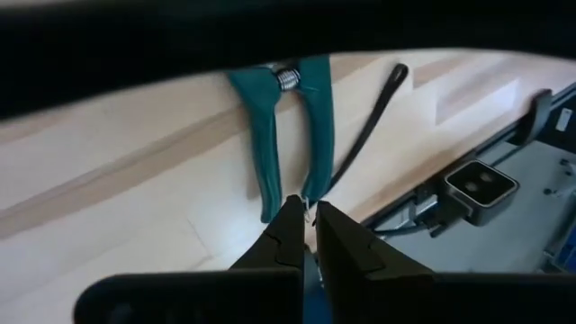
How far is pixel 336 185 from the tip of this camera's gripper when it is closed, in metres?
0.103

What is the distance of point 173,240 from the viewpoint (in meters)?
0.163

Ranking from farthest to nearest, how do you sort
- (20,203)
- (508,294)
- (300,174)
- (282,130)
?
(300,174) > (282,130) > (20,203) > (508,294)

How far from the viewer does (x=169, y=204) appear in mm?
152

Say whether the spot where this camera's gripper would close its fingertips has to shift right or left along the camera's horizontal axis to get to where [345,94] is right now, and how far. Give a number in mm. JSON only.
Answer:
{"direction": "right", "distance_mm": 23}

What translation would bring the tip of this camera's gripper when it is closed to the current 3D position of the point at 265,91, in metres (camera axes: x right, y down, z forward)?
(-0.021, -0.053, 0.026)

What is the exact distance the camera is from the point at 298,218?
0.087m

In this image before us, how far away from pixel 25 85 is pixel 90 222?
2.54 inches

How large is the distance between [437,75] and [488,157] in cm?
15.6

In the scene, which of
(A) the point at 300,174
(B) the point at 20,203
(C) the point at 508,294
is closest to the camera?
(C) the point at 508,294

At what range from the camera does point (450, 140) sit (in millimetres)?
259

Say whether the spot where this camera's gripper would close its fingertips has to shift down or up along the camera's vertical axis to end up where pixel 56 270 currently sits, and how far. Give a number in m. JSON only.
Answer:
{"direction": "down", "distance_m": 0.031}

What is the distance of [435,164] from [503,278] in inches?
9.81

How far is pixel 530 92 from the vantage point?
0.958 ft

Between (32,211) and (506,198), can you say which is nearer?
(32,211)

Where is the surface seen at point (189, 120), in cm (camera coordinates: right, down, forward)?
(-4.7, -2.1, 13.6)

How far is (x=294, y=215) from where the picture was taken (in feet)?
0.290

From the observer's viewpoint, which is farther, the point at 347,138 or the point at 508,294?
the point at 347,138

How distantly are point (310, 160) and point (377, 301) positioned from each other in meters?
0.127

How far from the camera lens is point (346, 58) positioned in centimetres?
16.3

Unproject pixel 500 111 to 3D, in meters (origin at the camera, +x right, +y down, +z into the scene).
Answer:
(0.204, -0.052, 0.279)

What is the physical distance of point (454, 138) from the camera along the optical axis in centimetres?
26.0

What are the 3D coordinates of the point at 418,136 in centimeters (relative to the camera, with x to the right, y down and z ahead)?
(10.3, -2.3, 23.2)

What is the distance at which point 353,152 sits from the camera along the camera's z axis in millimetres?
200

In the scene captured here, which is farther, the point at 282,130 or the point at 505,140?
the point at 505,140

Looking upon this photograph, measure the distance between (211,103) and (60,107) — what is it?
0.058m

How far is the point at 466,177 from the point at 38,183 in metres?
0.293
